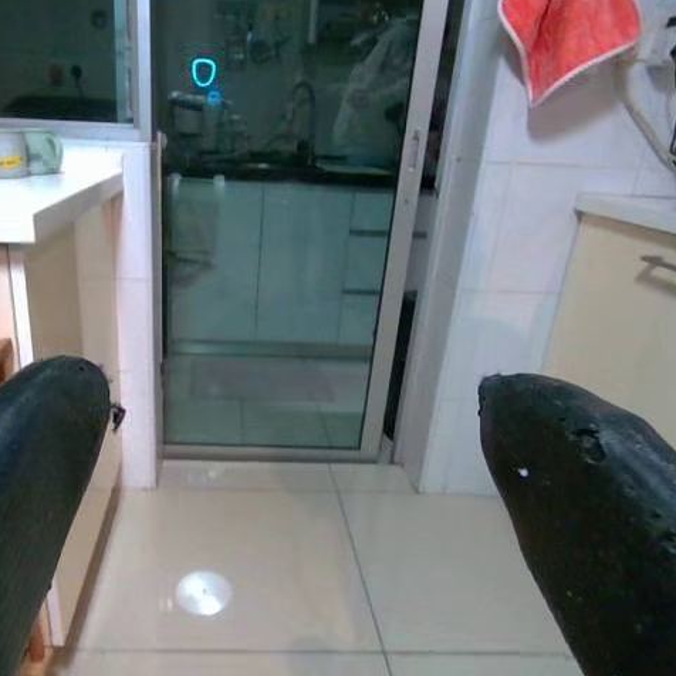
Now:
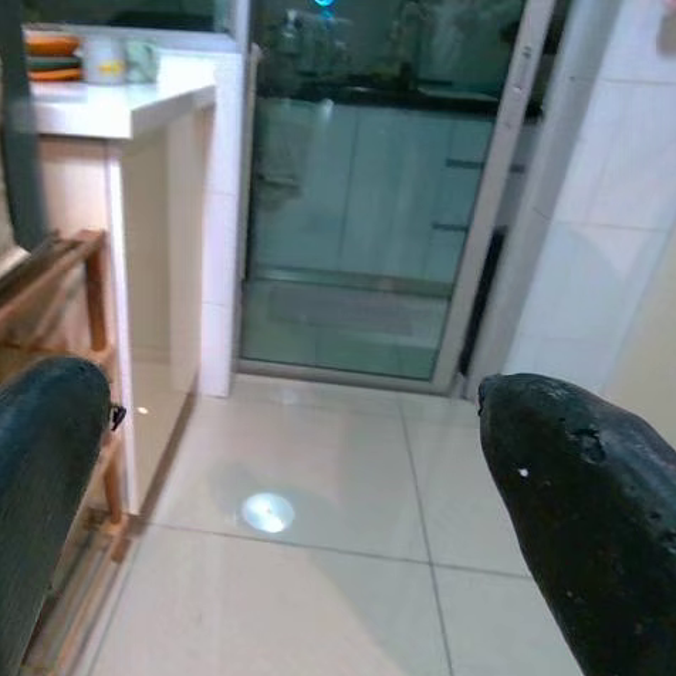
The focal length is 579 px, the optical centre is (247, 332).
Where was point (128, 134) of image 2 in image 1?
[31, 238]
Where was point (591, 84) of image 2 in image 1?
[477, 161]
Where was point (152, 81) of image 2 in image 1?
[56, 172]
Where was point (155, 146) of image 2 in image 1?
[62, 243]
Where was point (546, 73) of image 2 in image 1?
[434, 153]
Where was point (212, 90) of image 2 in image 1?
[119, 178]
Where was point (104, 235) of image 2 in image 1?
[8, 344]
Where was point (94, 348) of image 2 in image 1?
hidden
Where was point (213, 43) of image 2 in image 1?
[117, 132]
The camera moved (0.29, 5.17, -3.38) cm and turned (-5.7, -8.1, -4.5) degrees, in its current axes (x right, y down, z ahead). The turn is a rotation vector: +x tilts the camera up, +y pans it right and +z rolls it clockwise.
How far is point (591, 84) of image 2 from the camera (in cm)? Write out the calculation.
In image 1: (477, 161)
Lens distortion: small
With the camera's turn undone = (477, 161) rotated by (5.7, 8.1, 4.5) degrees = (606, 105)
Shift in y = 105 − 84 = 21 px
Pixels from centre = 105 − 332 = -227 px
Depth = (focal length × move down − pixels from centre × move ahead) ÷ shift = (579 × 5.17 − (-227) × (-3.38)) ÷ 21 = (2993.43 − 767.26) ÷ 21 = 2226.17 ÷ 21 = 106.0 cm
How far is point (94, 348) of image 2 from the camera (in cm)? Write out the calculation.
In image 1: hidden, so can't triangulate
Estimated depth ≈ 84.2 cm
